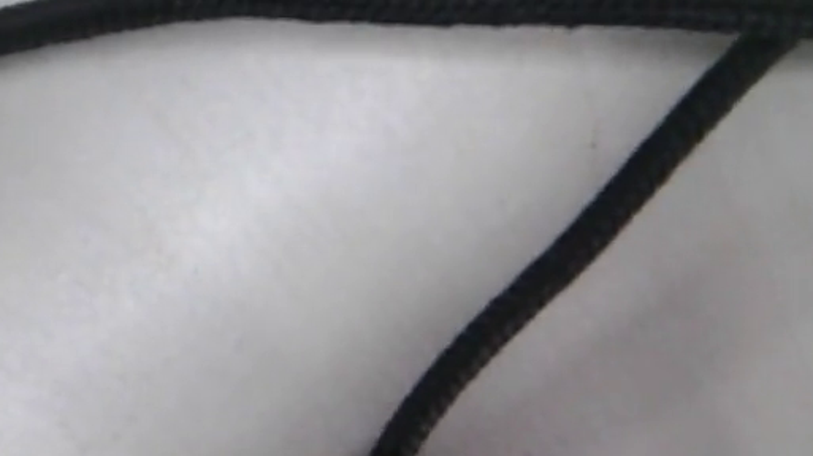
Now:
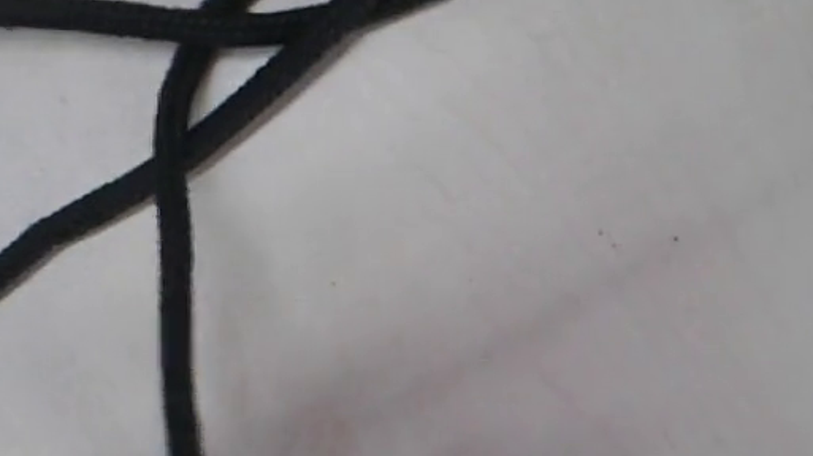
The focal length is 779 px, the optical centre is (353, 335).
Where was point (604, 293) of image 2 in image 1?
out of view
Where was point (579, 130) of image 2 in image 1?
out of view
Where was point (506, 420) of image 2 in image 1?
out of view
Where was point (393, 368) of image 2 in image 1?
out of view
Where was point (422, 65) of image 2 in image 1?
out of view
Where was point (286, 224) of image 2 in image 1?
out of view
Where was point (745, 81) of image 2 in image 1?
out of view
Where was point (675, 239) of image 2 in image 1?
out of view
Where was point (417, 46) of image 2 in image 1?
out of view
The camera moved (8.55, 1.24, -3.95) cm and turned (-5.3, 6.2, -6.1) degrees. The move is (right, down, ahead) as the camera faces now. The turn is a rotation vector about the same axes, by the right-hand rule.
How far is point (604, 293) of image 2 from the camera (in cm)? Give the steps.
Match in image 1: out of view, so can't triangulate
Depth: about 17.7 cm
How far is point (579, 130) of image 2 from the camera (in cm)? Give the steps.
Match in image 1: out of view, so can't triangulate
Depth: about 17.0 cm
